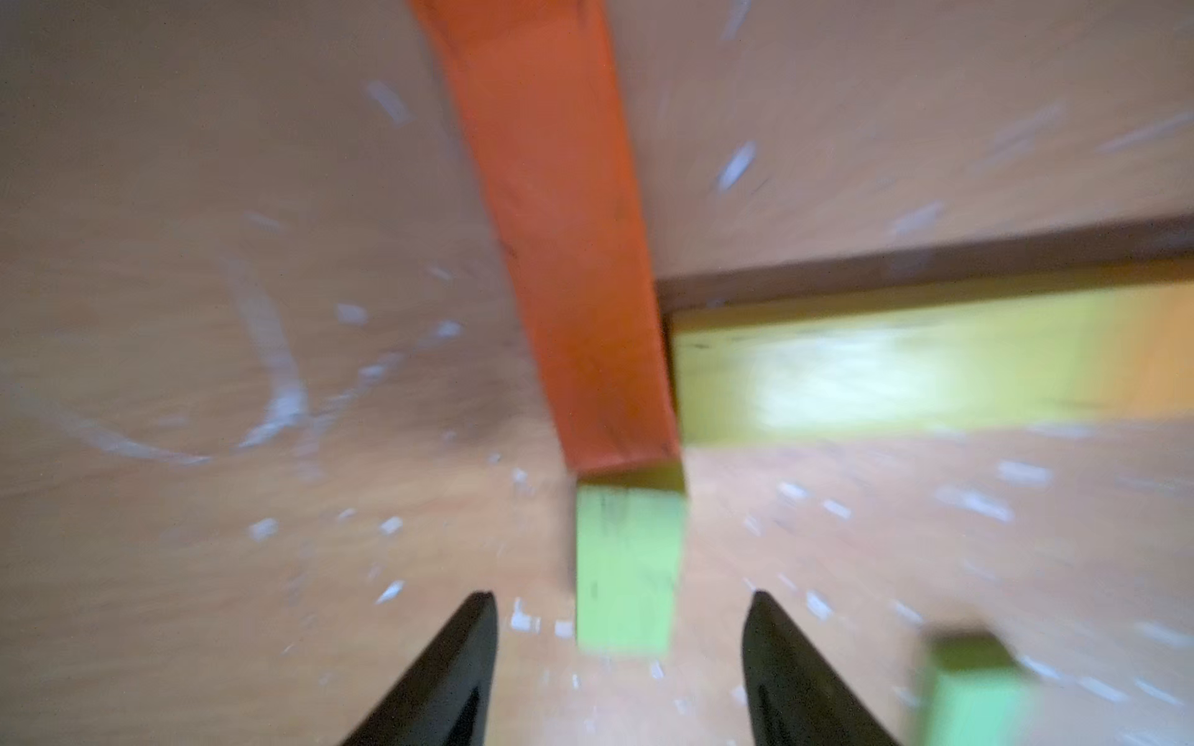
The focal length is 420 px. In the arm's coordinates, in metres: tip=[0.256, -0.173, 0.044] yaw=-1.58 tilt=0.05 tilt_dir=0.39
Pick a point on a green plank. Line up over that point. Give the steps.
Green plank: pixel (627, 567)
Spot straight below the gripper: (613, 539)
Offset right in the picture ≈ 0.004 m
Offset up in the picture ≈ -0.010 m
Picture right, in the arm's axes = (cos(yaw), sin(yaw)) = (cos(-1.58), sin(-1.58)) = (-0.009, -1.000)
Picture up, in the arm's axes = (-sin(yaw), cos(yaw)) = (1.000, -0.009)
Move = offset right × picture right + offset up × picture up = 0.004 × (-0.009, -1.000) + (-0.010) × (1.000, -0.009) = (-0.010, -0.004) m
Target = tip + move = (0.256, -0.173) + (-0.010, -0.004) = (0.246, -0.177) m
Distance to move = √((-0.010)² + (-0.004)²) = 0.011 m
Already lined up (within 0.02 m)? 0.011 < 0.02, so yes
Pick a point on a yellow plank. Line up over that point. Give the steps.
Yellow plank: pixel (905, 368)
Spot straight below the gripper: (613, 539)
Offset right in the picture ≈ 0.067 m
Offset up in the picture ≈ 0.048 m
Picture right, in the arm's axes = (cos(yaw), sin(yaw)) = (cos(-1.58), sin(-1.58)) = (-0.009, -1.000)
Picture up, in the arm's axes = (-sin(yaw), cos(yaw)) = (1.000, -0.009)
Move = offset right × picture right + offset up × picture up = 0.067 × (-0.009, -1.000) + 0.048 × (1.000, -0.009) = (0.047, -0.067) m
Target = tip + move = (0.256, -0.173) + (0.047, -0.067) = (0.303, -0.240) m
Distance to move = √(0.047² + (-0.067)²) = 0.082 m
Already lined up (within 0.02 m)? 0.082 ≥ 0.02, so no
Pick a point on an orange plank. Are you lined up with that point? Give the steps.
Orange plank: pixel (549, 225)
Spot straight below the gripper: (613, 539)
Offset right in the picture ≈ -0.013 m
Offset up in the picture ≈ 0.077 m
Picture right, in the arm's axes = (cos(yaw), sin(yaw)) = (cos(-1.58), sin(-1.58)) = (-0.009, -1.000)
Picture up, in the arm's axes = (-sin(yaw), cos(yaw)) = (1.000, -0.009)
Move = offset right × picture right + offset up × picture up = -0.013 × (-0.009, -1.000) + 0.077 × (1.000, -0.009) = (0.077, 0.012) m
Target = tip + move = (0.256, -0.173) + (0.077, 0.012) = (0.333, -0.161) m
Distance to move = √(0.077² + 0.012²) = 0.078 m
Lined up (within 0.02 m)? 0.078 ≥ 0.02, so no
